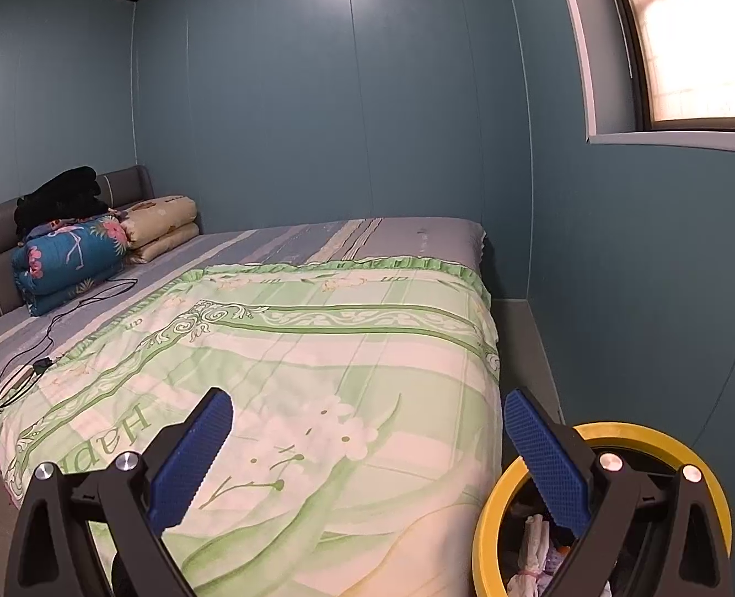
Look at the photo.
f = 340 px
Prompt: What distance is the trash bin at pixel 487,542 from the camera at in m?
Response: 0.21 m

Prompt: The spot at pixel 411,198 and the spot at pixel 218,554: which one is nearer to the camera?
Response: The spot at pixel 218,554

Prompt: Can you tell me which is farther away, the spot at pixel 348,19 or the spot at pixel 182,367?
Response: The spot at pixel 348,19

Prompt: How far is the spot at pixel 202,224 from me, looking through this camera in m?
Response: 2.14 m

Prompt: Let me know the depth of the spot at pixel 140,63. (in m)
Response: 1.73 m

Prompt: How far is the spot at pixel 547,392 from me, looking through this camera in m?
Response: 1.08 m

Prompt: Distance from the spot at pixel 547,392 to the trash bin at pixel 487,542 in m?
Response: 1.05 m

